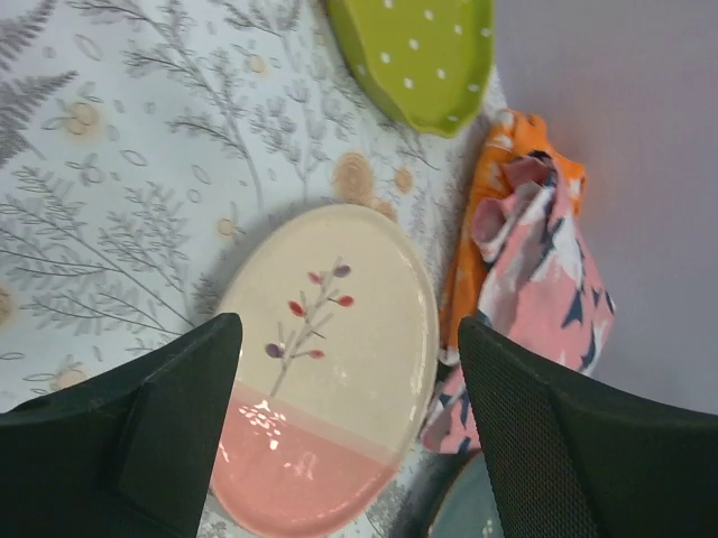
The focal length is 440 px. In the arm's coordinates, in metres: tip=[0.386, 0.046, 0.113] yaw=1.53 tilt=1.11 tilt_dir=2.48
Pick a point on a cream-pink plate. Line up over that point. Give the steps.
Cream-pink plate: at (332, 297)
Going straight down, the gripper lands at: (191, 300)
Gap right in the image ≈ 0.097 m
Gap up in the image ≈ -0.006 m
Image right, in the arm's axes = (cos(yaw), sin(yaw)) = (cos(1.53), sin(1.53)) = (0.041, 0.999)
Image up, in the arm's axes = (-sin(yaw), cos(yaw)) = (-0.999, 0.041)
Move = gap right · image right + gap up · image up = 0.097 · (0.041, 0.999) + (-0.006) · (-0.999, 0.041) = (0.010, 0.097) m
Target = tip + move = (0.386, 0.046) + (0.010, 0.097) = (0.396, 0.143) m
Distance to move = √(0.010² + 0.097²) = 0.098 m
Lined up to begin with (within 0.02 m)? 0.098 ≥ 0.02, so no
